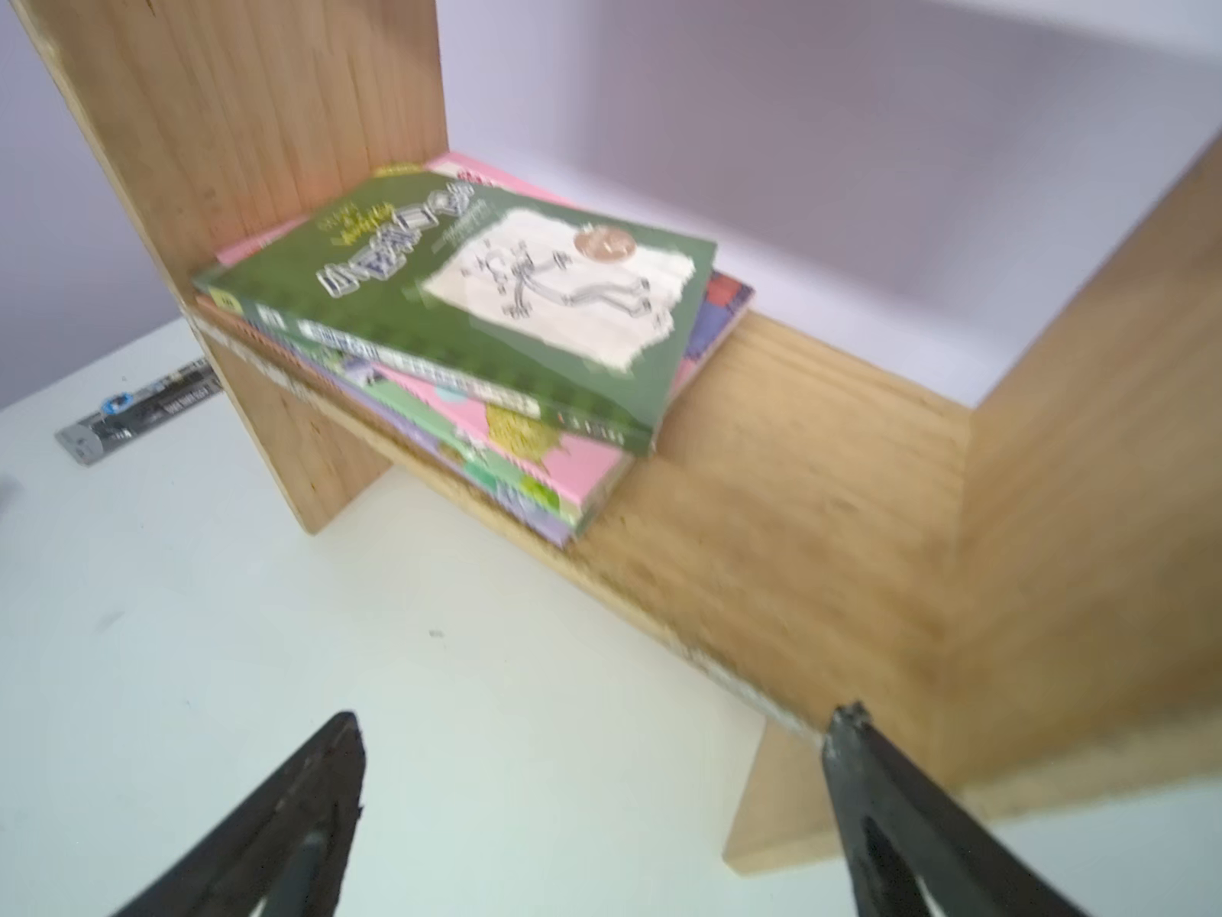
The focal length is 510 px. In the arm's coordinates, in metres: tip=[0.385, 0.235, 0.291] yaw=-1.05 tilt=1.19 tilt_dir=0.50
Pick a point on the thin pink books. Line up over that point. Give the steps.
Thin pink books: at (560, 468)
Going straight down, the gripper lands at: (562, 879)
Error right in the image: about -0.010 m
Error up in the image: about 0.098 m
Image right, in the arm's axes = (cos(yaw), sin(yaw)) = (cos(-1.05), sin(-1.05)) = (0.498, -0.867)
Image up, in the arm's axes = (-sin(yaw), cos(yaw)) = (0.867, 0.498)
Move = error right * image right + error up * image up = -0.010 * (0.498, -0.867) + 0.098 * (0.867, 0.498) = (0.080, 0.057) m
New position = tip + move = (0.385, 0.235) + (0.080, 0.057) = (0.465, 0.292) m
Distance to move = sqrt(0.080^2 + 0.057^2) = 0.098 m
Lined up before the move (within 0.02 m)? 0.098 >= 0.02, so no
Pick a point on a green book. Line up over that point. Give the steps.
Green book: at (375, 319)
Going straight down, the gripper lands at: (562, 879)
Error right in the image: about -0.093 m
Error up in the image: about 0.163 m
Image right, in the arm's axes = (cos(yaw), sin(yaw)) = (cos(-1.05), sin(-1.05)) = (0.498, -0.867)
Image up, in the arm's axes = (-sin(yaw), cos(yaw)) = (0.867, 0.498)
Move = error right * image right + error up * image up = -0.093 * (0.498, -0.867) + 0.163 * (0.867, 0.498) = (0.095, 0.162) m
New position = tip + move = (0.385, 0.235) + (0.095, 0.162) = (0.480, 0.397) m
Distance to move = sqrt(0.095^2 + 0.162^2) = 0.188 m
Lined up before the move (within 0.02 m)? 0.188 >= 0.02, so no
